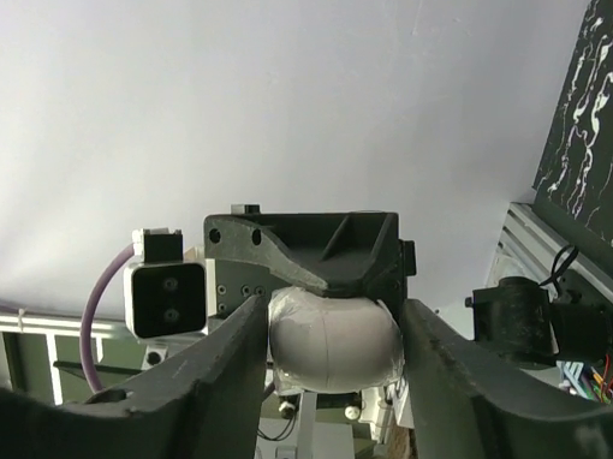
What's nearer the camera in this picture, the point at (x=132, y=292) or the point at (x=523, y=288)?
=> the point at (x=132, y=292)
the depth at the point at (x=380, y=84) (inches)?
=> 27.2 in
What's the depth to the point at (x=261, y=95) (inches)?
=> 27.7 in
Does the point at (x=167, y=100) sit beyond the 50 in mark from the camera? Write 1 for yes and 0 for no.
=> 0
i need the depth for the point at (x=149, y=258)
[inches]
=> 10.7 in
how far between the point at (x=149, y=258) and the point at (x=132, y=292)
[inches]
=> 0.8 in
